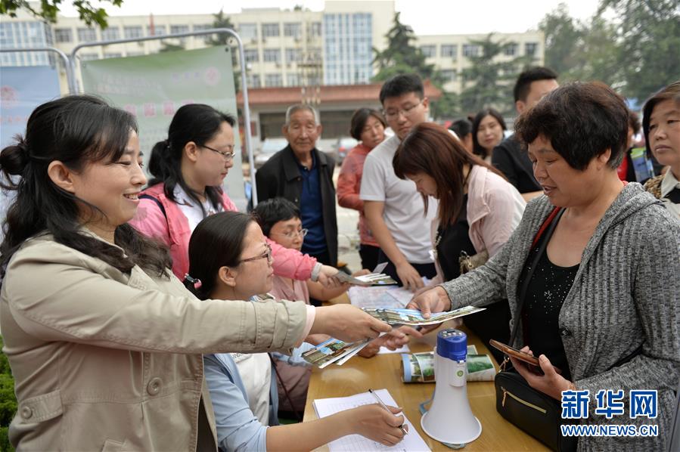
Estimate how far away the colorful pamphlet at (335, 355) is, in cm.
143.9
